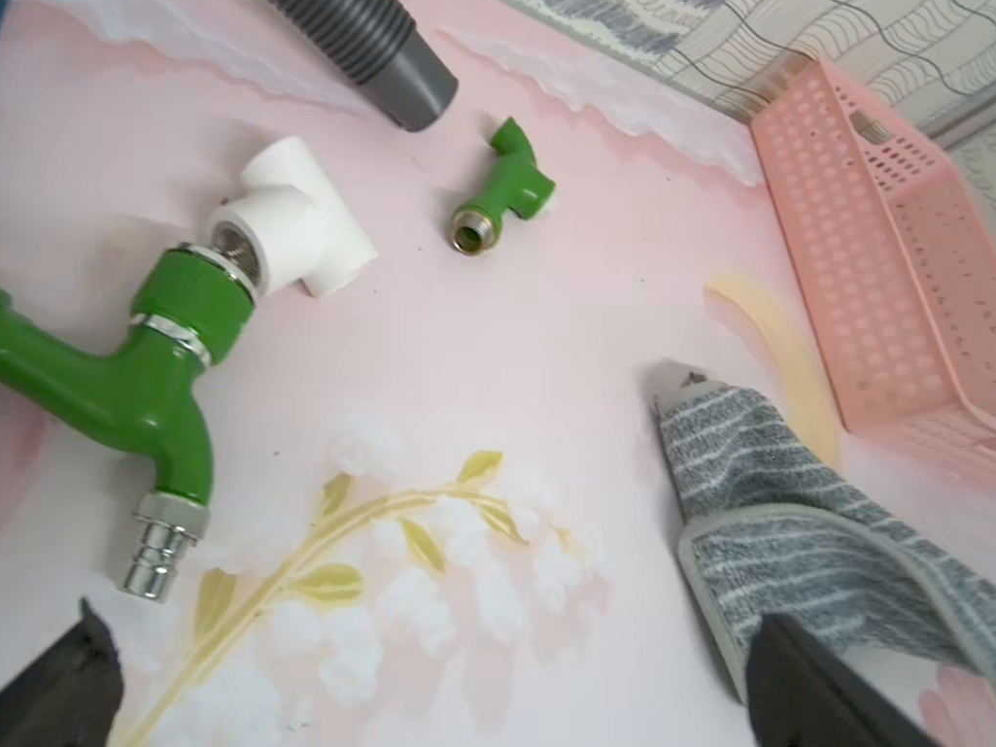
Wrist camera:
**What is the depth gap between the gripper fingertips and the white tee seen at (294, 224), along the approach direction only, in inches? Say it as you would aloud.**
seven inches

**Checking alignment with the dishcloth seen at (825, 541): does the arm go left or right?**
right

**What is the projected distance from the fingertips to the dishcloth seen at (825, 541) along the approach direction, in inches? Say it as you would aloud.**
seven inches

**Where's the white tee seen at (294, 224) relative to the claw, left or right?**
left

